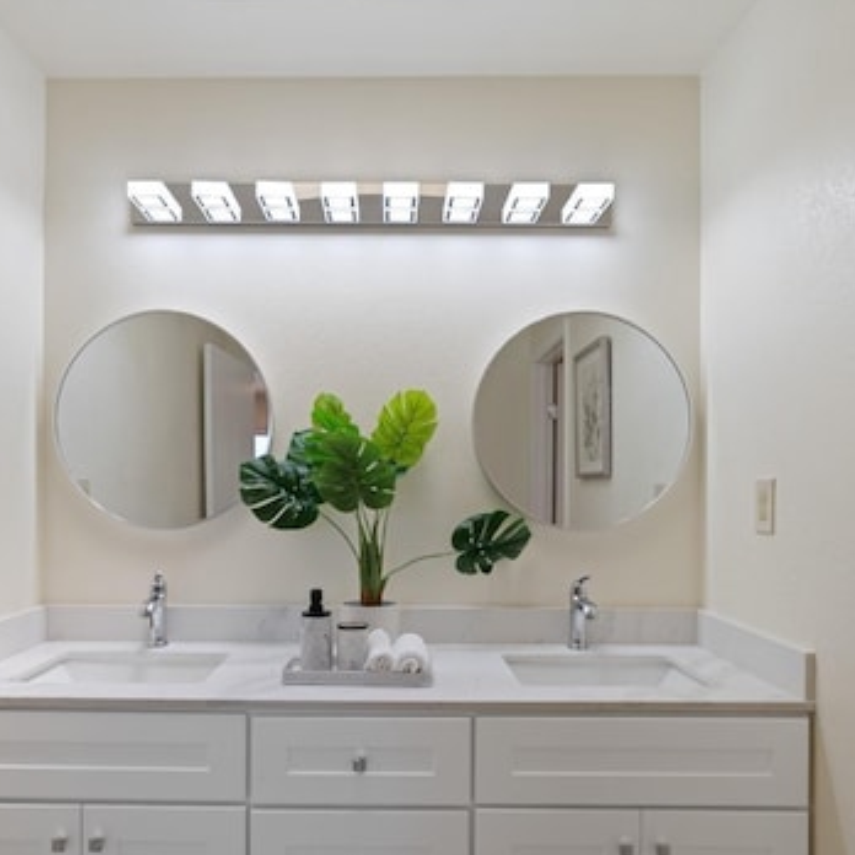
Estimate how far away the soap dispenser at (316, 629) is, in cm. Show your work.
Opposite edges: (317, 587), (315, 671)
Physical size ≈ 18.8 cm
Size in pixels = sqrt((317 - 315)^2 + (671 - 587)^2) = 84 px
Focal length ≈ 820 px
Depth = focal length * physical size / size in pixels = 820 * 18.8 / 84 = 183.5 cm
